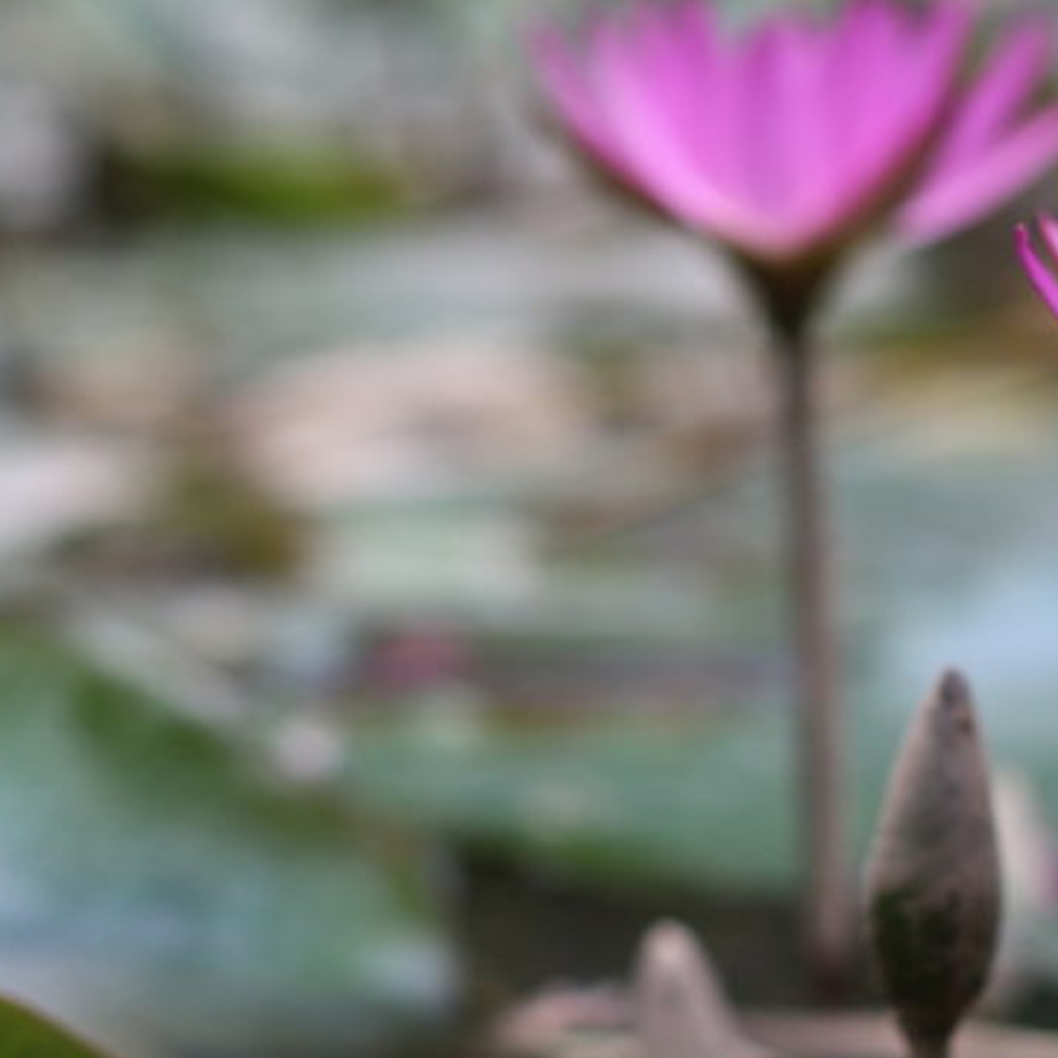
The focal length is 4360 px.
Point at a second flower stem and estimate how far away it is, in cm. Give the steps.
Pixel: (816, 663)
Edge pixels: (792, 317), (833, 997)
Size in the image = √((833 − 792)² + (997 − 317)²) = 681 px
Physical size ≈ 14.1 cm
Depth = focal length × physical size ÷ size in the image = 4360 × 14.1 ÷ 681 = 90.3 cm
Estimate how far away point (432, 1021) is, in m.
0.901
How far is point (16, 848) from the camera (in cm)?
92.8
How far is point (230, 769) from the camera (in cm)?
93.4
